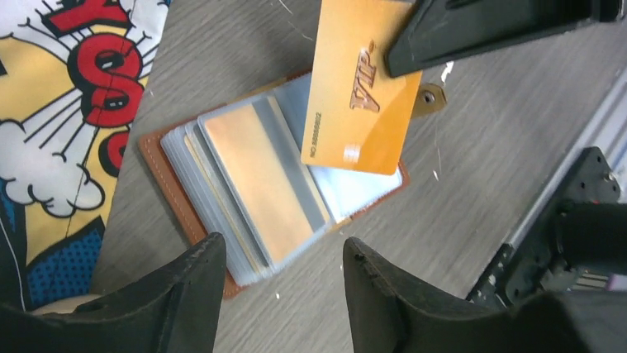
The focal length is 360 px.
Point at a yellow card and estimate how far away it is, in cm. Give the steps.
Pixel: (360, 101)
Edges: (312, 77), (416, 91)
Apparent size = √((416 - 312)² + (91 - 77)²) = 105 px
Actual size ≈ 5.3 cm
Depth = focal length × actual size / apparent size = 360 × 5.3 / 105 = 18.2 cm
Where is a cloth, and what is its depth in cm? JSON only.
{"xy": [47, 61], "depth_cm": 16.9}
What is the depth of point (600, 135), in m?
0.38
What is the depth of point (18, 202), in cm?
16.9
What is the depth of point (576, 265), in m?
0.32
